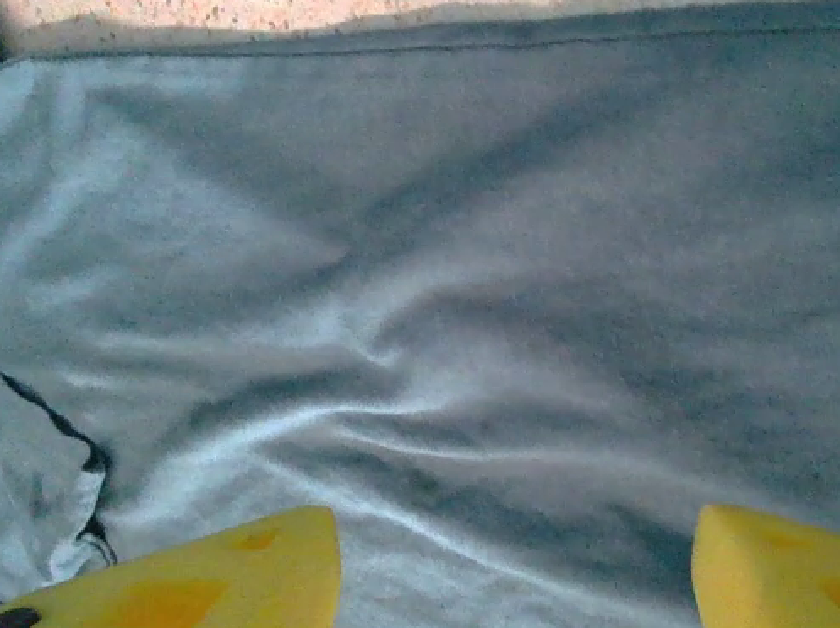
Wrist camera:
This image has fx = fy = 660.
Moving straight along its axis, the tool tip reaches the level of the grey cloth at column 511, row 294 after 8.3 cm.
